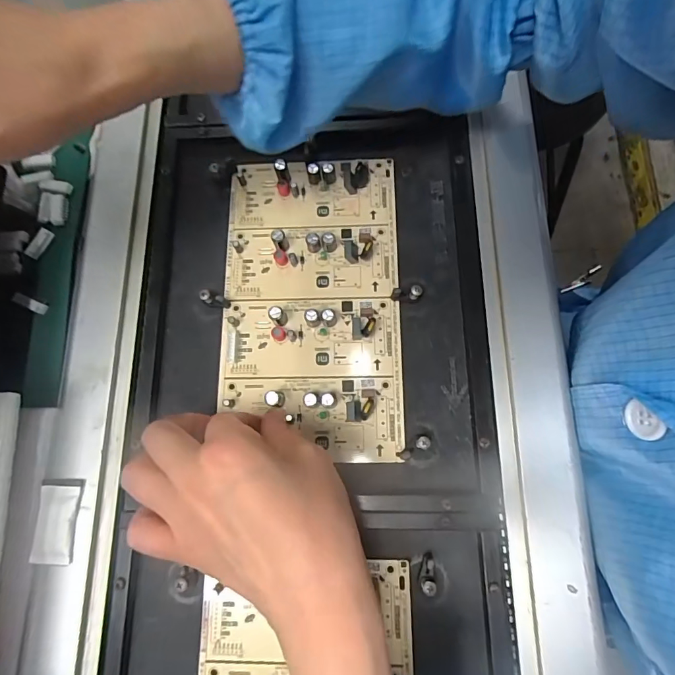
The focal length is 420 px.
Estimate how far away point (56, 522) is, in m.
0.265
